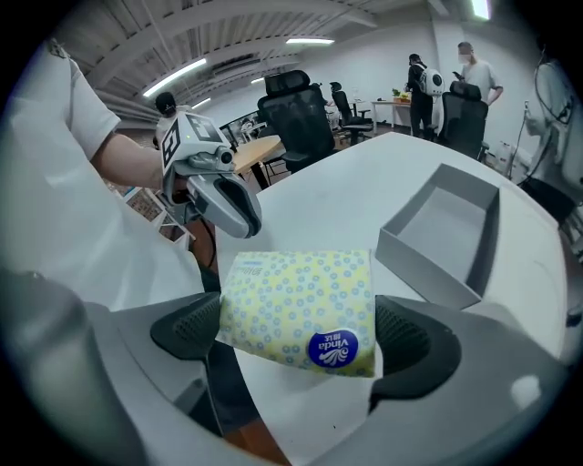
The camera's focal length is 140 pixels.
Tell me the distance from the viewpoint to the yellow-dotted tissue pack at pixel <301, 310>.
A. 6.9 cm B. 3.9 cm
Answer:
A
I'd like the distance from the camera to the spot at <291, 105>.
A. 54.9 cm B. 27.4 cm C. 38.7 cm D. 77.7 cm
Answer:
D
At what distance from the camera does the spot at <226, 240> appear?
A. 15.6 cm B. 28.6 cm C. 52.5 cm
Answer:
B
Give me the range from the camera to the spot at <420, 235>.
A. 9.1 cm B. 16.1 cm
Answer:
B
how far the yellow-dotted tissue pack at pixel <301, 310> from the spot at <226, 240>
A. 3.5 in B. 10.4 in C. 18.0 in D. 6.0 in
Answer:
B
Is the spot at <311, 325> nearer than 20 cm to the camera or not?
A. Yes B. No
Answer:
A
